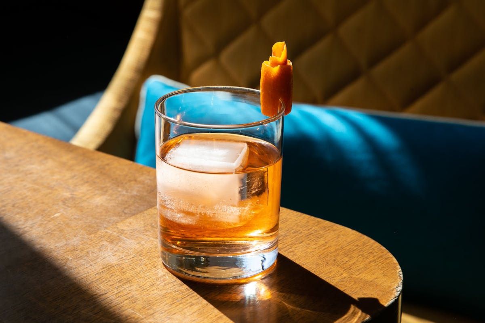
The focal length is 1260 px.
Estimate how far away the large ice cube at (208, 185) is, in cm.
75.7
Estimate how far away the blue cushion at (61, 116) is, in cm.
187.6
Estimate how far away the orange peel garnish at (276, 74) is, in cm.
76.7
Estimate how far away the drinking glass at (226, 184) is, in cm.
76.2
